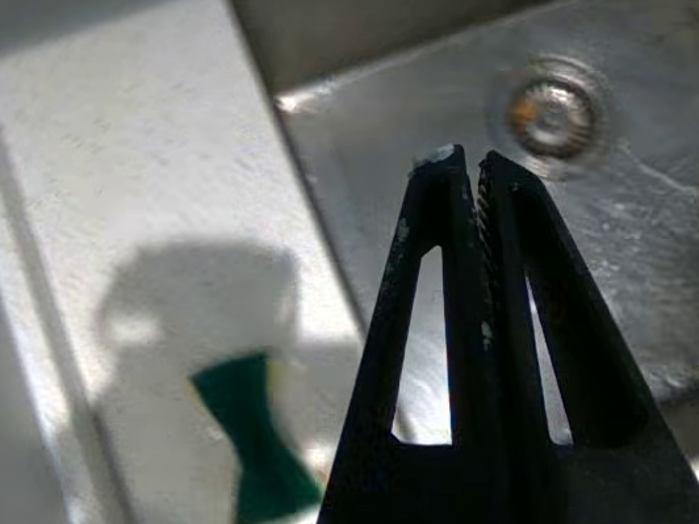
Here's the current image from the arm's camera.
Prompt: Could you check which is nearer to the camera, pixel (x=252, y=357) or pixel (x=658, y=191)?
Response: pixel (x=252, y=357)

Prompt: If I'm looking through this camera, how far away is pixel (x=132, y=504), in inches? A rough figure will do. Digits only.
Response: 19

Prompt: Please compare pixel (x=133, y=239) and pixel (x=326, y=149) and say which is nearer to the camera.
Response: pixel (x=133, y=239)

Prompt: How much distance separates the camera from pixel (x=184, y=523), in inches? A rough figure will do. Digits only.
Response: 19

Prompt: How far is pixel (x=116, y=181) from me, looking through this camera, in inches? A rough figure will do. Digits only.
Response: 21

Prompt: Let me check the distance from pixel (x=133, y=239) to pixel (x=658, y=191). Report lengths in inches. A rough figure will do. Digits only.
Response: 17

